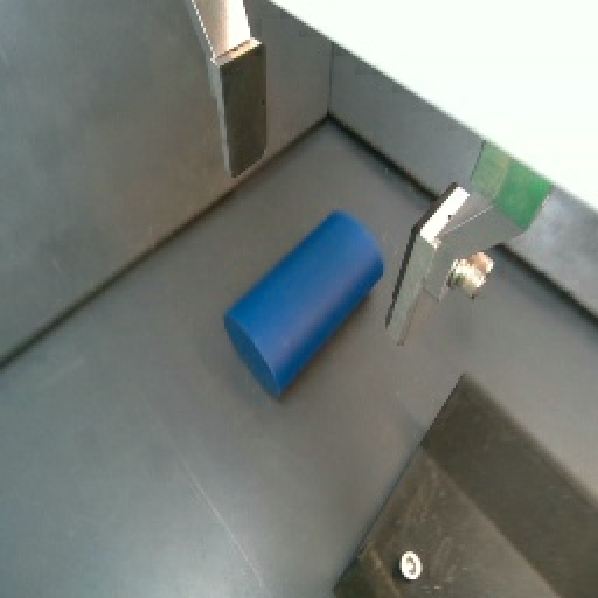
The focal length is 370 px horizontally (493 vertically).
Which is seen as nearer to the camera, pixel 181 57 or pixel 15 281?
pixel 15 281

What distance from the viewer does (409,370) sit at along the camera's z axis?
242 mm

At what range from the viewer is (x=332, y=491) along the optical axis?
0.673 feet

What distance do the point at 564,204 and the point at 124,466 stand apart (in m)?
0.32

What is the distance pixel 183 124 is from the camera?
0.28 metres

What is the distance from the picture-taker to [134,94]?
0.854 feet

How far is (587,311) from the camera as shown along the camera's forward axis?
0.27 metres

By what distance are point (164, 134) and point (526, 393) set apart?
0.943 feet

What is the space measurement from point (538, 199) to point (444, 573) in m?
0.16

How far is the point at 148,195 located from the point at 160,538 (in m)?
0.18

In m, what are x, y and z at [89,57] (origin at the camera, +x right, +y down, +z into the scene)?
(-0.136, -0.124, 0.244)

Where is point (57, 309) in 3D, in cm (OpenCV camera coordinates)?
(-15.7, 0.4, 24.3)

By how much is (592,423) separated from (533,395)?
3.5 centimetres

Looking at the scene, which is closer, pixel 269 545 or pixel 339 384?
pixel 269 545

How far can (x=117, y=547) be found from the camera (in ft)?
0.62

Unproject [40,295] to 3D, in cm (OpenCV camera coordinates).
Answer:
(-16.5, -0.3, 23.8)

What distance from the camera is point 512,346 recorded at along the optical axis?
0.25 meters

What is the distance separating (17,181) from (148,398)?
0.13 m

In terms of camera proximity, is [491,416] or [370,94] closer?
[491,416]

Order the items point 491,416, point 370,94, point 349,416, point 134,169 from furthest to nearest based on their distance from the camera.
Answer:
point 370,94, point 134,169, point 349,416, point 491,416

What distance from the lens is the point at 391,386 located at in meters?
0.24

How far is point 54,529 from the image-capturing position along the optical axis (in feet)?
0.63

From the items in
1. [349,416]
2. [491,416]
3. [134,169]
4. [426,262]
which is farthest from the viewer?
[134,169]
